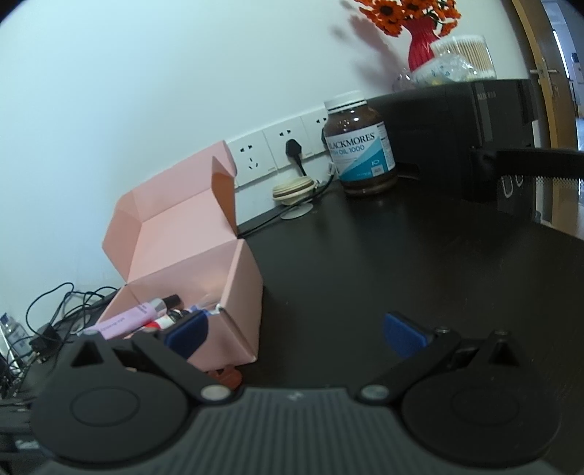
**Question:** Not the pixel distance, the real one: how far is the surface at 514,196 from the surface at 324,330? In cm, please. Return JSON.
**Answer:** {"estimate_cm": 47.5}

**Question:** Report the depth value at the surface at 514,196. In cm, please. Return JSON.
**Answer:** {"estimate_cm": 38.8}

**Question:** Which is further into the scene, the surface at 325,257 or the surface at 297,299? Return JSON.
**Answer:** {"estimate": "surface at 325,257"}

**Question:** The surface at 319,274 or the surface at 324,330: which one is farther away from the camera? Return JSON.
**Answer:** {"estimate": "surface at 319,274"}

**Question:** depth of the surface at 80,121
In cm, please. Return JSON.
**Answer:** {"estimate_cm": 37.2}

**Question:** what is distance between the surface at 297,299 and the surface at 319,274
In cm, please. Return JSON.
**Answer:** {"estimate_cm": 3.8}

